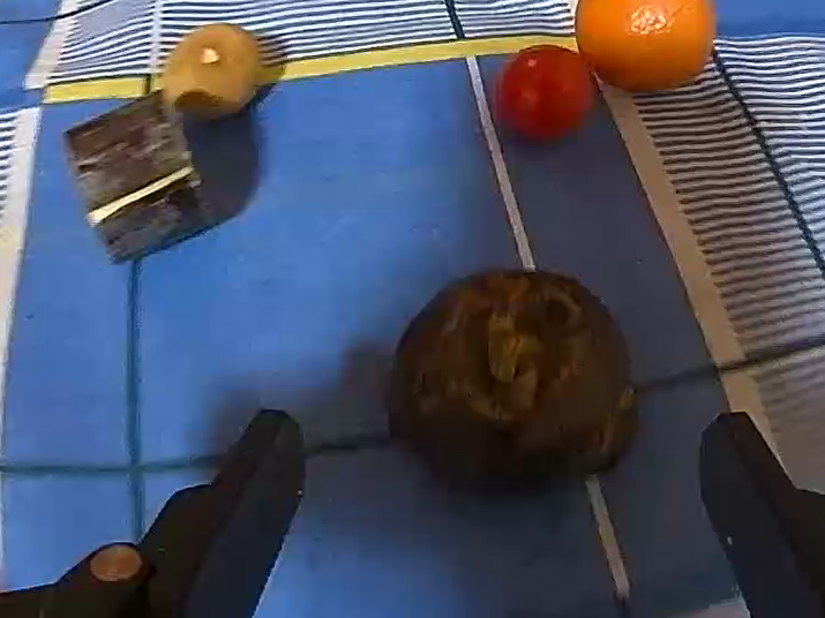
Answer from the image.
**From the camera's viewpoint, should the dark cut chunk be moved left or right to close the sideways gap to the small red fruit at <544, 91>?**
right

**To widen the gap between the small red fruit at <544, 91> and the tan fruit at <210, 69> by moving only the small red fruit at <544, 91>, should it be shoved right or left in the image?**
right

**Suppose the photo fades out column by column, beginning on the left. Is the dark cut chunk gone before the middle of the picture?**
yes

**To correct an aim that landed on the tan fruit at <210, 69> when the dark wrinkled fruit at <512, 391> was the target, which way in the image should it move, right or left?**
right

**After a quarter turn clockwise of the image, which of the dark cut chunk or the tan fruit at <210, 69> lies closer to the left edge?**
the dark cut chunk

